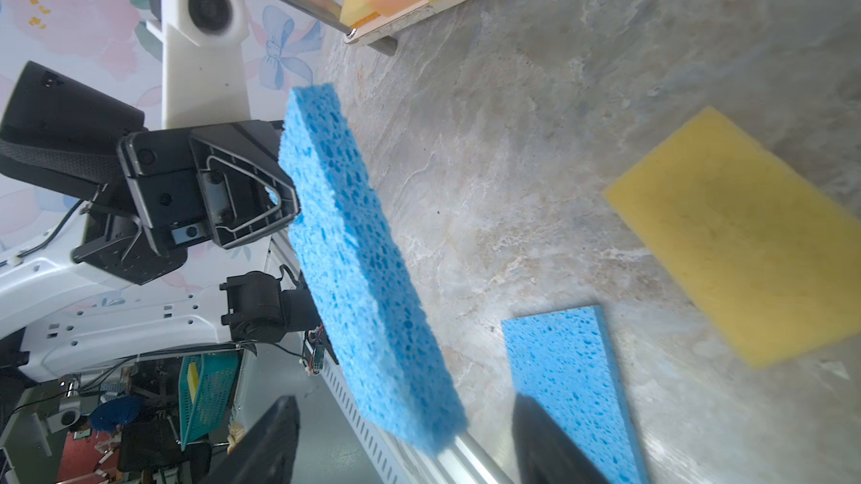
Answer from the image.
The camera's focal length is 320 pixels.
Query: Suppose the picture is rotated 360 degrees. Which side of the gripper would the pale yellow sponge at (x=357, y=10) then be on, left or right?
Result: left
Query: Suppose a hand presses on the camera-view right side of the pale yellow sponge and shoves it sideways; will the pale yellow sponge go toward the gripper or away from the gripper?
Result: away from the gripper
